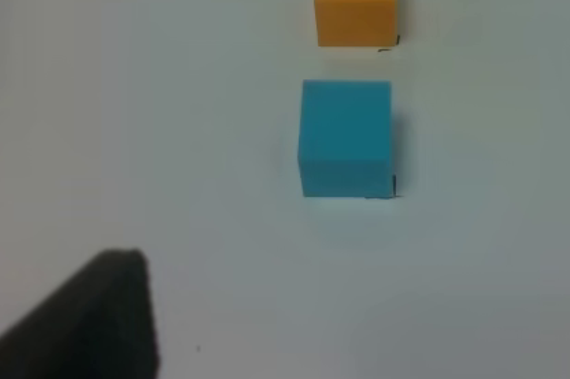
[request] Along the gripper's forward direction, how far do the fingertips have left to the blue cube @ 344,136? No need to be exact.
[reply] 0.23 m
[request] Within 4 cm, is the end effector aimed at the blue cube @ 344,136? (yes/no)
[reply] no
